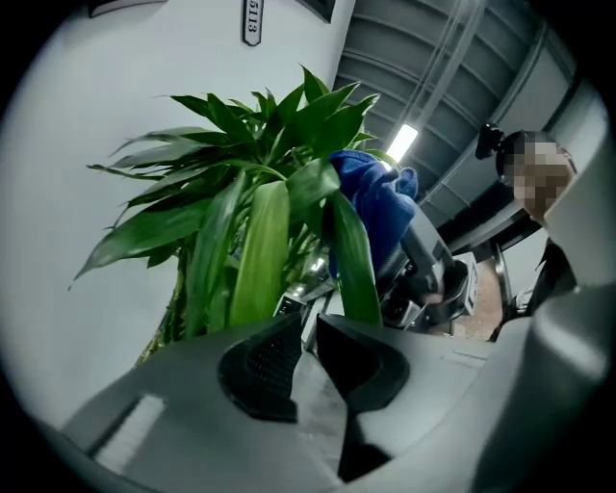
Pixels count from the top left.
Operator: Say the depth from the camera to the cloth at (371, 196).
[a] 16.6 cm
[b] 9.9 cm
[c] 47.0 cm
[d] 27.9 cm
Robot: [b] 9.9 cm
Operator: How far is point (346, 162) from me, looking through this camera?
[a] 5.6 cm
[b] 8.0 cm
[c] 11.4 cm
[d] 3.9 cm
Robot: [c] 11.4 cm
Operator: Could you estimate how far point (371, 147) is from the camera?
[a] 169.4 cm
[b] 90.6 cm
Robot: [a] 169.4 cm
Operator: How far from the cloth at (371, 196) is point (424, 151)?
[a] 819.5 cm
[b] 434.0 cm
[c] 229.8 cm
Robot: [c] 229.8 cm
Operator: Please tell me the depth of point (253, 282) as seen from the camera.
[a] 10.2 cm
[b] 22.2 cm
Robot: [a] 10.2 cm
